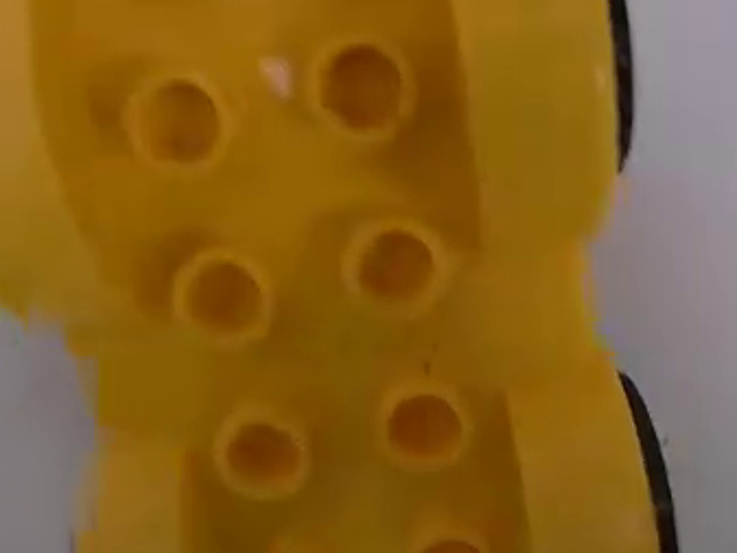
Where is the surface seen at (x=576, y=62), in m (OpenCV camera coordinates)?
(0.016, -0.016, 0.066)

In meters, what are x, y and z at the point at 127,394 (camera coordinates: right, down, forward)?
(-0.023, 0.011, 0.081)

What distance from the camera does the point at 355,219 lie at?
0.246 ft

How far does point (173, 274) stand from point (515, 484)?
0.037 metres

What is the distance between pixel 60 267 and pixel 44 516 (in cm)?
5.6

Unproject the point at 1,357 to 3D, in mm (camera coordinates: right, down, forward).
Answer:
(-46, 10, 108)

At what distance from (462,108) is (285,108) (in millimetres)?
15

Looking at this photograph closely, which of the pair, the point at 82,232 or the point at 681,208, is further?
the point at 681,208

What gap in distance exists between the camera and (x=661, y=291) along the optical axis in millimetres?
103

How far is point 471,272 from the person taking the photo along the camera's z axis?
0.076 metres

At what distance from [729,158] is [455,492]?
51 mm

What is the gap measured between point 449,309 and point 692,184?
4.0 cm

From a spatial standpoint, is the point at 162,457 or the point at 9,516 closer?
the point at 162,457

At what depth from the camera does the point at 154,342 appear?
3.12 inches

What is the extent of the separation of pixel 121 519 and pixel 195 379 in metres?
0.015

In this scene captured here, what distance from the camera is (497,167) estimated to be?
0.070m

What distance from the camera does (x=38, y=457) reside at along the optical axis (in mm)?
111

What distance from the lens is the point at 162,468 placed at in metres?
0.080

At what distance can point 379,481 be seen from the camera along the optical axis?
0.083 m

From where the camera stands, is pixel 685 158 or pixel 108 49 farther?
pixel 685 158

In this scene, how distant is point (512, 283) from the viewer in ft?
0.253
